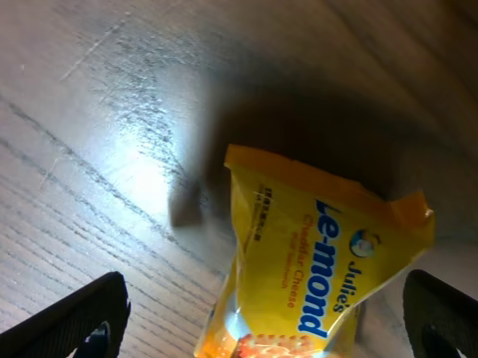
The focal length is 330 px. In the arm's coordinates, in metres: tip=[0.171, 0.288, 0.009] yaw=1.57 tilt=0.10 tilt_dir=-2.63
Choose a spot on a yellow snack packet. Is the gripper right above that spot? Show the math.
Yellow snack packet: at (328, 239)
Spot straight below the gripper: (259, 296)
Error right in the picture ≈ 0.018 m
Error up in the picture ≈ 0.021 m
Picture right, in the arm's axes = (cos(yaw), sin(yaw)) = (cos(1.57), sin(1.57)) = (0.001, 1.000)
Picture up, in the arm's axes = (-sin(yaw), cos(yaw)) = (-1.000, 0.001)
Move = error right × picture right + error up × picture up = 0.018 × (0.001, 1.000) + 0.021 × (-1.000, 0.001) = (-0.021, 0.018) m
Goal = tip + move = (0.171, 0.288) + (-0.021, 0.018) = (0.150, 0.306) m
Distance to move = √((-0.021)² + 0.018²) = 0.028 m
Lined up (within 0.02 m)? 0.028 ≥ 0.02, so no
